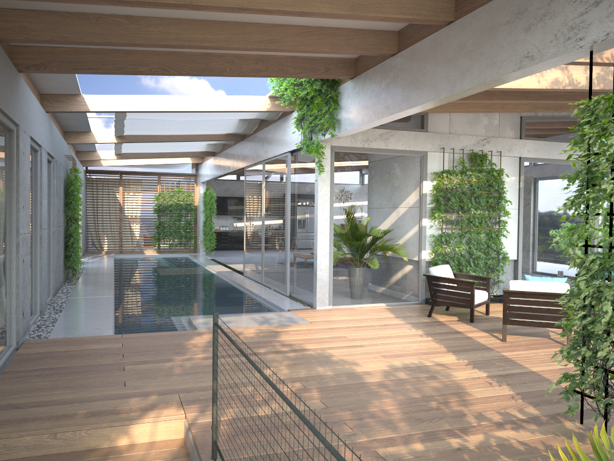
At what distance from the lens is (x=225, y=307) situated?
9.31 meters

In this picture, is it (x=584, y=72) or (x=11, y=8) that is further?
(x=584, y=72)

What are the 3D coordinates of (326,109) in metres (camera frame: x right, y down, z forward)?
(0.28, -1.75, 7.83)

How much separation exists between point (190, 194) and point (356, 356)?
16396 millimetres

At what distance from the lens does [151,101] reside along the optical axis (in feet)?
29.7

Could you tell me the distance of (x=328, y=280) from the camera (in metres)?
8.85

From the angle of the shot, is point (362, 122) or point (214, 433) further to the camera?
point (362, 122)

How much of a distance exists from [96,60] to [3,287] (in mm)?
2755

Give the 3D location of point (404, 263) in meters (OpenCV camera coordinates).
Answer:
(1.69, 0.57, 9.35)

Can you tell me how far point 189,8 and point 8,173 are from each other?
2.87 metres

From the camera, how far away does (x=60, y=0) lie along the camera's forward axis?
4.17 m

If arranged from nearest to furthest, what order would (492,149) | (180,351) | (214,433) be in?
(214,433), (180,351), (492,149)

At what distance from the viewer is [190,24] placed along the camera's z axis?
551cm

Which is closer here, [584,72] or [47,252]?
[584,72]

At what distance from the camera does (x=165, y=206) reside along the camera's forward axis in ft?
68.5

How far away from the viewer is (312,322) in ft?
25.2

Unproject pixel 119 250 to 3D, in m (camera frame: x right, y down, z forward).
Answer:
(-7.11, 0.78, 20.56)

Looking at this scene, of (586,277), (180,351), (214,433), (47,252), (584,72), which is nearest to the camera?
(214,433)

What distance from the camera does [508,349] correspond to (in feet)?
20.5

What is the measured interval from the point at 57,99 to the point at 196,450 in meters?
6.91

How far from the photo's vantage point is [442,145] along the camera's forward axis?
9.47 meters

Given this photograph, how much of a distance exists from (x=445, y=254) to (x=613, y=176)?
588 cm

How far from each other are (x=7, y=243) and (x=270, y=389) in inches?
129
